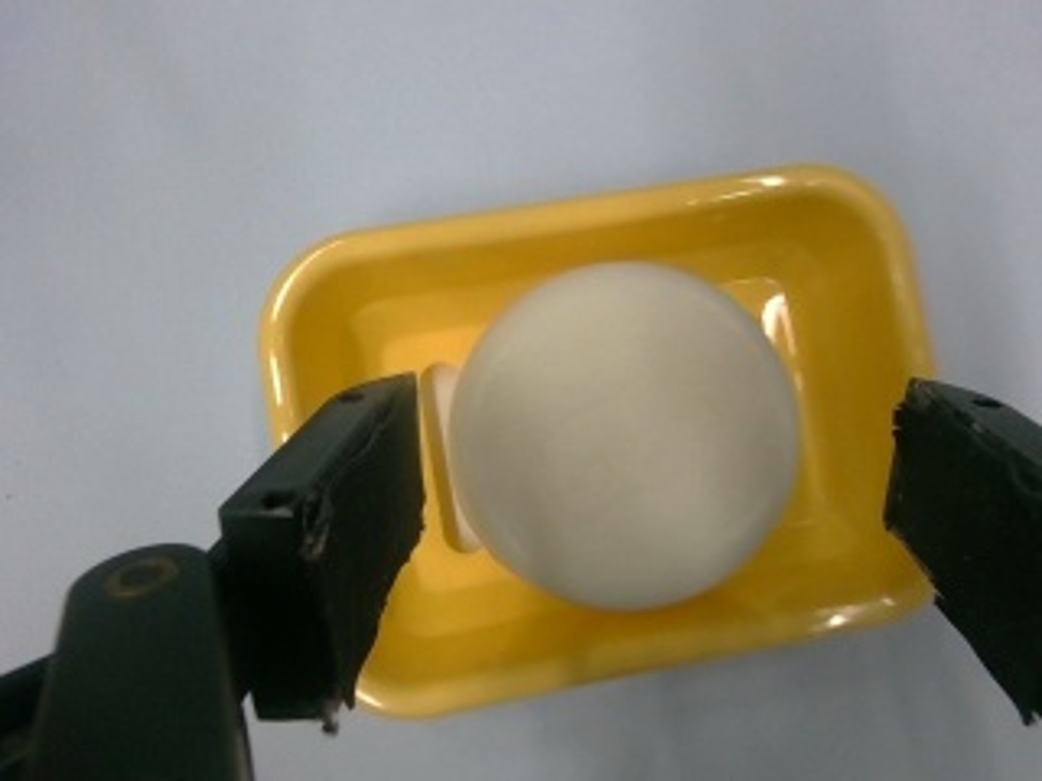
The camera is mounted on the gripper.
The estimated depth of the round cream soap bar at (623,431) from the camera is 12.4 cm.
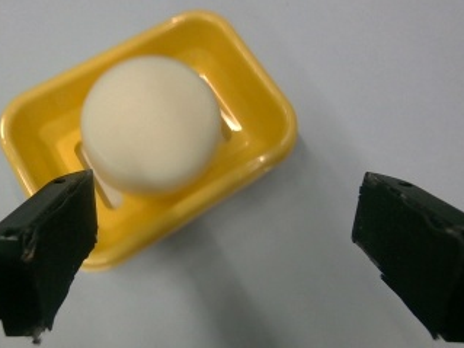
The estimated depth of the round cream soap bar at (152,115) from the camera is 13.9 cm.
